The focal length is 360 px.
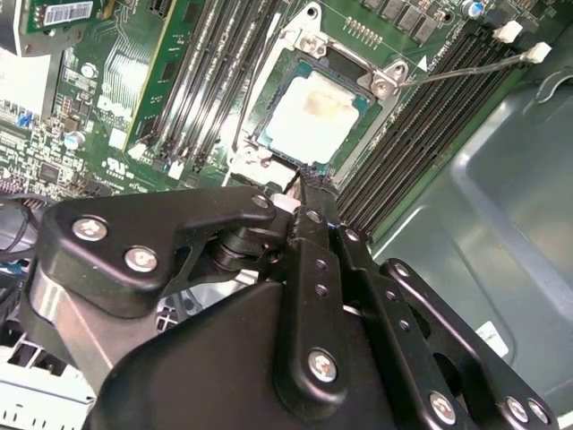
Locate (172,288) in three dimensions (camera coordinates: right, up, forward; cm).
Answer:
(-3.0, -2.0, 9.5)

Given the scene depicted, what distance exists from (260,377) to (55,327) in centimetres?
4.3

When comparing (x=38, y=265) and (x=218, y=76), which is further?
(x=218, y=76)

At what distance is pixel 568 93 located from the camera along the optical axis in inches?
6.76

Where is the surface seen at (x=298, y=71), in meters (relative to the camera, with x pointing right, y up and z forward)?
(0.007, 0.076, 0.189)

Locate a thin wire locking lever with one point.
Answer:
(465, 70)

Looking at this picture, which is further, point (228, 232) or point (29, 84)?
point (29, 84)

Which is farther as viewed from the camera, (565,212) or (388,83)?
(388,83)

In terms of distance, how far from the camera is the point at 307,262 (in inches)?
3.56

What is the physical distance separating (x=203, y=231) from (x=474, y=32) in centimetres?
17.3

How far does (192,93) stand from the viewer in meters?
0.198

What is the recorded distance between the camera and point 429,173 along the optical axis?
0.744 feet

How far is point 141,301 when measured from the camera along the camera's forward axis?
6.7 centimetres

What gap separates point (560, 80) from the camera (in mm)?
174

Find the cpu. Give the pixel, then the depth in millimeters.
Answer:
(314, 117), 200 millimeters

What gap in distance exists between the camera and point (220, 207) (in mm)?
101

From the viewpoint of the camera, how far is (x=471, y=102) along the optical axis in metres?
0.201

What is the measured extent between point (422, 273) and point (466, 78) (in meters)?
0.112

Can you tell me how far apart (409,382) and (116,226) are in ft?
0.218
